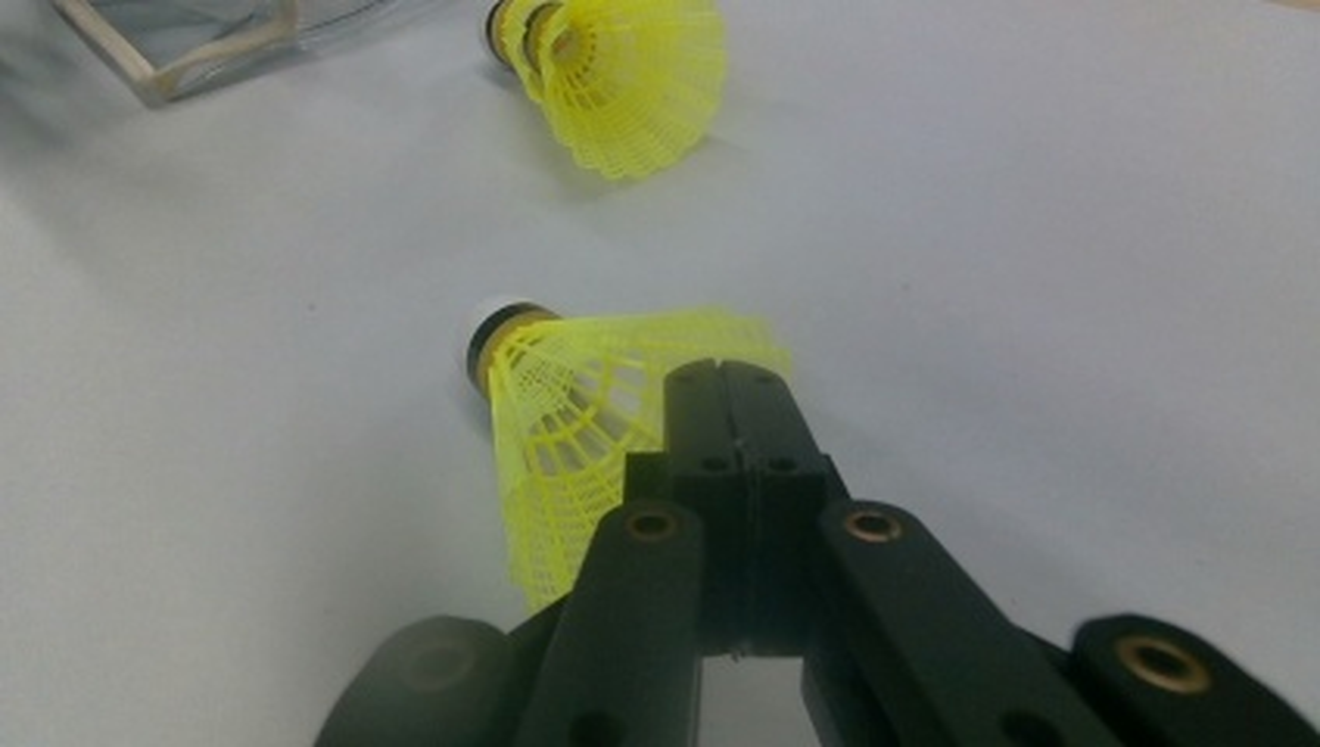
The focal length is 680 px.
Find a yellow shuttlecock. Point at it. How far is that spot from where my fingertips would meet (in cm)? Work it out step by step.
Where the fingertips would meet: at (712, 412), depth ≈ 11.2 cm
Yellow shuttlecock: at (617, 60), depth ≈ 24.4 cm
Ahead = object depth − fingertip depth = 24.4 − 11.2 = 13.2 cm
Right of the fingertips ≈ -2.4 cm
Down from the fingertips ≈ -11.9 cm
Distance = √(ahead² + right² + down²) = √(13.2² + (-2.4)² + (-11.9)²) = 17.9 cm
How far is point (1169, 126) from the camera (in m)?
0.230
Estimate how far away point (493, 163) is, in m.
0.240
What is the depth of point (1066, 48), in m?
0.265
